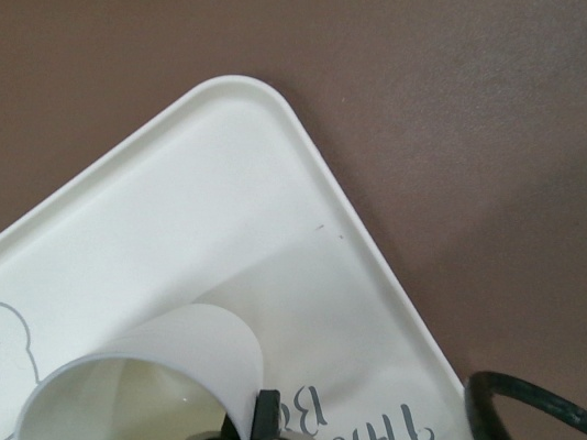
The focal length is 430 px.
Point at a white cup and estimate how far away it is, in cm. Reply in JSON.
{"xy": [164, 382], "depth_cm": 20.6}
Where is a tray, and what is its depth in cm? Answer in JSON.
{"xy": [218, 206], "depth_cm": 21.1}
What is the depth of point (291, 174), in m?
0.203
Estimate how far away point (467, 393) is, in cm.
12.6
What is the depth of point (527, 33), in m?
0.184
